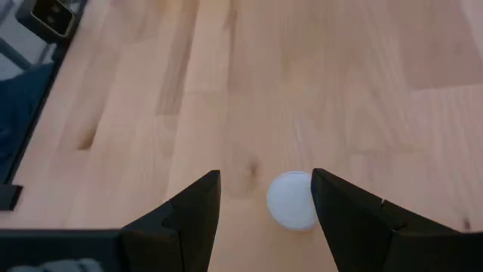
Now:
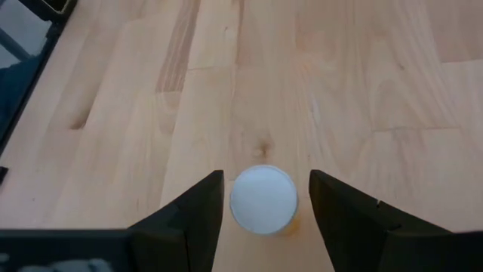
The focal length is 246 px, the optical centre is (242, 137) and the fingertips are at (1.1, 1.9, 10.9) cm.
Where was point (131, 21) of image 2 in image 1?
[131, 44]
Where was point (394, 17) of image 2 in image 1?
[369, 46]
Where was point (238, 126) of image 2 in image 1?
[230, 148]
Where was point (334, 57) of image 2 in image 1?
[316, 84]
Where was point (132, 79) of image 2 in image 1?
[133, 102]
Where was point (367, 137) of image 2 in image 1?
[343, 159]
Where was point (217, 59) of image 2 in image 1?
[211, 83]
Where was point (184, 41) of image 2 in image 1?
[181, 66]
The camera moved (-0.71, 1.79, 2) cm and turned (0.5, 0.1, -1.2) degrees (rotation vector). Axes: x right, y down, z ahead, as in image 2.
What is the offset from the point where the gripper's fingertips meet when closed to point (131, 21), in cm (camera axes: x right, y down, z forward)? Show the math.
In image 1: (131, 44)
Lens distortion: small
Without the rotation = (131, 44) rotated by (-0.5, -0.1, 1.2) degrees = (133, 44)
Parallax in y = 44 - 21 = 23 px
Pixels from centre = 44 - 137 = -93 px
Depth = (focal length * move down - pixels from centre * move ahead) / parallax = (246 * 1.79 - (-93) * 2) / 23 = (440.34 - (-186)) / 23 = 626.34 / 23 = 27.2 cm
Right of the camera = (x - centre x) * depth / focal length = (131 - 242) * 27.2 / 246 = -12.3 cm
Down from the camera = (y - centre y) * depth / focal length = (21 - 137) * 27.2 / 246 = -12.8 cm
From the fingertips = (right, down, depth) - fingertips = (-12.3, -12.8, 27.2) - (1.1, 1.9, 10.9) = (-13.4, -14.7, 16.3) cm
Between the fingers? no
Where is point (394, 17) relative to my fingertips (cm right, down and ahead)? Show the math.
In image 1: (369, 46)
Lens distortion: small
Without the rotation = (369, 46) rotated by (-0.5, -0.1, 1.2) degrees = (370, 51)
Parallax in y = 51 - 17 = 34 px
Pixels from centre = 51 - 137 = -86 px
Depth = (focal length * move down - pixels from centre * move ahead) / parallax = (246 * 1.79 - (-86) * 2) / 34 = (440.34 - (-172)) / 34 = 612.34 / 34 = 18.0 cm
Right of the camera: about 11.3 cm
Down from the camera: about -8.9 cm
From the fingertips = (right, down, depth) - fingertips = (11.3, -8.9, 18.0) - (1.1, 1.9, 10.9) = (10.2, -10.8, 7.1) cm
Between the fingers? no
